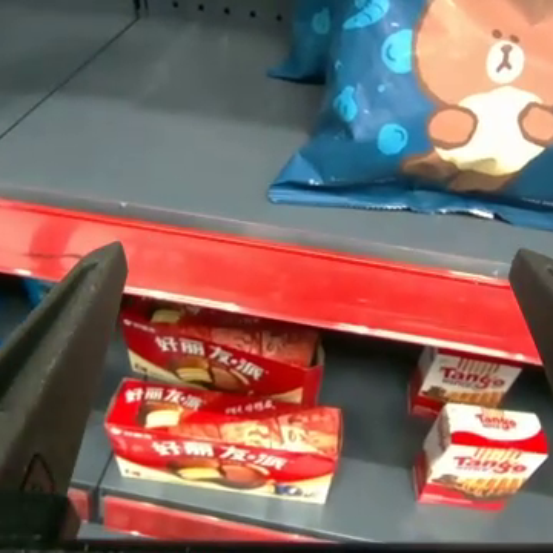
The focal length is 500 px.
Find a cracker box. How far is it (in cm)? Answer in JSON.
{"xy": [215, 440], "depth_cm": 51.3}
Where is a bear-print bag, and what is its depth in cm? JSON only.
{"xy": [484, 102], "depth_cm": 24.9}
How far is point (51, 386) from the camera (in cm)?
8.3
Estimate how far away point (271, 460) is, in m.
0.522
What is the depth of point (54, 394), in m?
0.084
